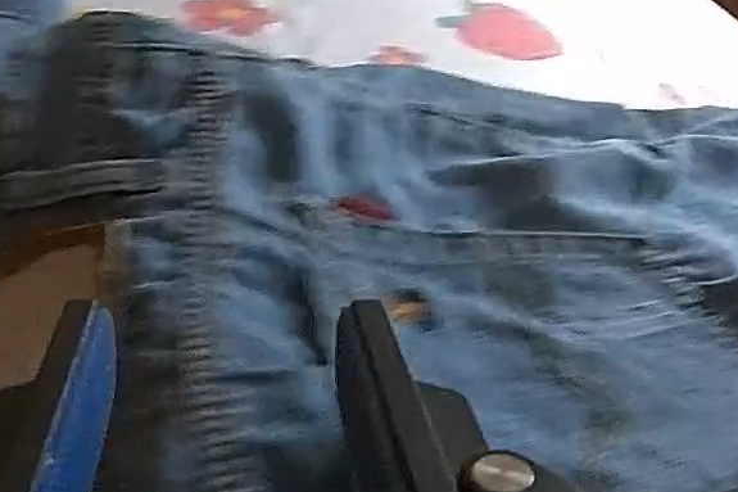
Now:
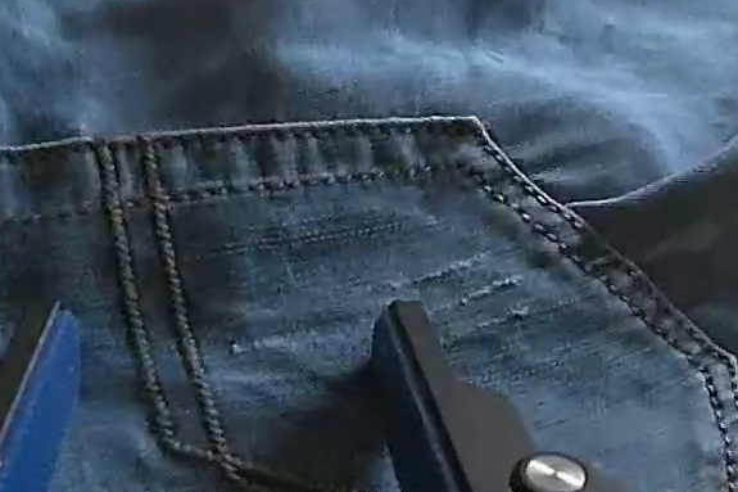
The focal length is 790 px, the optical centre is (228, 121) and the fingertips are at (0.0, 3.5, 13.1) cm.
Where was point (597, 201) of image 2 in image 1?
[708, 282]
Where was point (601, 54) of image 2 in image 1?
[702, 215]
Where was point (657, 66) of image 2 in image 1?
[732, 223]
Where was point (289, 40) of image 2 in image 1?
[559, 193]
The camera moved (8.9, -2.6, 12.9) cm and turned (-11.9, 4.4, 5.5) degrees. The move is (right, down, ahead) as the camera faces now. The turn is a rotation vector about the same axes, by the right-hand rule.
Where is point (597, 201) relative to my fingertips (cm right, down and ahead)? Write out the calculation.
Same point in image 1: (708, 282)
Lens distortion: too large to triangulate
Depth ~ 14.1 cm
Right of the camera ~ 7.2 cm
Down from the camera ~ 1.6 cm
From the fingertips = (right, down, depth) - fingertips = (7.2, 1.6, 14.1) - (0.0, 3.5, 13.1) = (7.2, -1.9, 1.0) cm
Would the fingertips close on that exact spot? no
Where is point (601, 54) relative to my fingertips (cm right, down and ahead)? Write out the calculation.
Same point in image 1: (702, 215)
Lens distortion: too large to triangulate
Depth ~ 17.6 cm
Right of the camera ~ 9.0 cm
Down from the camera ~ -1.6 cm
From the fingertips = (right, down, depth) - fingertips = (9.0, -1.6, 17.6) - (0.0, 3.5, 13.1) = (9.0, -5.1, 4.5) cm
Would the fingertips close on that exact spot? no
